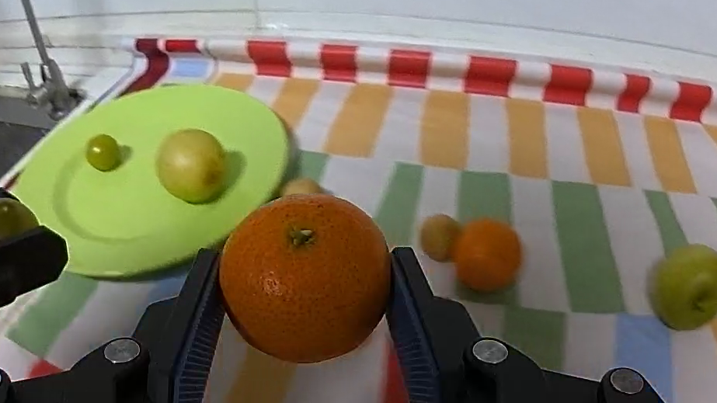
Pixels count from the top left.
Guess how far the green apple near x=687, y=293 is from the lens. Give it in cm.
I'd say 18.5 cm.
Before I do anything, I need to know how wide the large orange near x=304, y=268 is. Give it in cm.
Approximately 3.9 cm.
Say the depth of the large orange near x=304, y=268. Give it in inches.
3.9 in, roughly.
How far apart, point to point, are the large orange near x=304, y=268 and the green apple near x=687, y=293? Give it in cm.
I'd say 23.1 cm.
